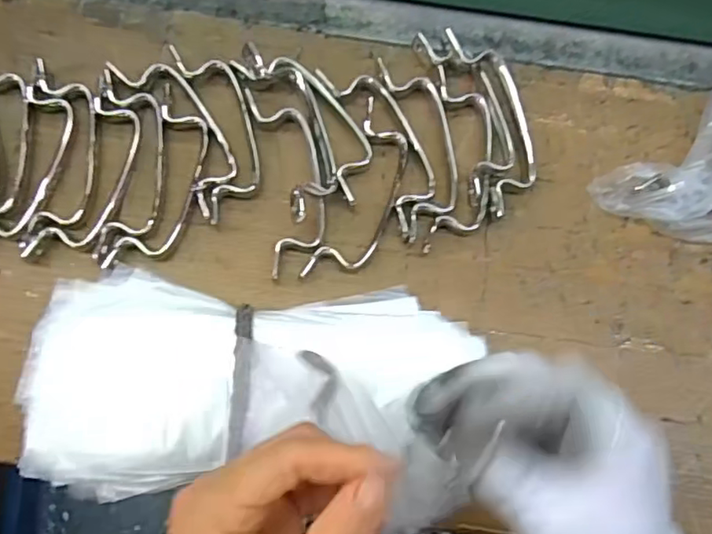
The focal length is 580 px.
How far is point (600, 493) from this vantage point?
22.0 cm

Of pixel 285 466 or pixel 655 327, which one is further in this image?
pixel 655 327

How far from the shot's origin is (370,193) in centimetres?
39.3

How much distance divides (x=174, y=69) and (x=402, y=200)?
177 mm

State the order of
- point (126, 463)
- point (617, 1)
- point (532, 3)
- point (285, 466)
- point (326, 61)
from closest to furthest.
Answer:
point (285, 466)
point (126, 463)
point (326, 61)
point (617, 1)
point (532, 3)

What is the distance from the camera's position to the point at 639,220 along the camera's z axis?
0.390 metres

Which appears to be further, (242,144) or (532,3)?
(532,3)

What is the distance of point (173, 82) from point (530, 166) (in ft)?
0.810

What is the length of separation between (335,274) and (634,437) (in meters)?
0.209

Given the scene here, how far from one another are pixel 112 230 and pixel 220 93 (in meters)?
0.117

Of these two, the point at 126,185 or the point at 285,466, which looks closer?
the point at 285,466

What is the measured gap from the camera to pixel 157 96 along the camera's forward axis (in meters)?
0.396

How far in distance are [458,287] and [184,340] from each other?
173 mm

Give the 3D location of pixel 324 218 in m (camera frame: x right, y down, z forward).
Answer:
(-0.020, -0.032, 0.383)

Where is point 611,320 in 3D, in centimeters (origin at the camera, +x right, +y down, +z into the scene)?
(16.3, 3.4, 37.3)

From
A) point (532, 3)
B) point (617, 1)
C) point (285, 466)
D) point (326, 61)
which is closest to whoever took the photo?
point (285, 466)

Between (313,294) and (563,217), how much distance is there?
0.175 m

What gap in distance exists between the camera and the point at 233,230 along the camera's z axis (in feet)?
1.265

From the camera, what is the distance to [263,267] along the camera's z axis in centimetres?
37.8

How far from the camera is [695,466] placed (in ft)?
1.160

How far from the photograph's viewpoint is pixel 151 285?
1.182ft

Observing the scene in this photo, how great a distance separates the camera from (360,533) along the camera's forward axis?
21.6 cm

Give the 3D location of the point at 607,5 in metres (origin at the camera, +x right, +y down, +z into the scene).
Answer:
(0.355, -0.370, 0.826)
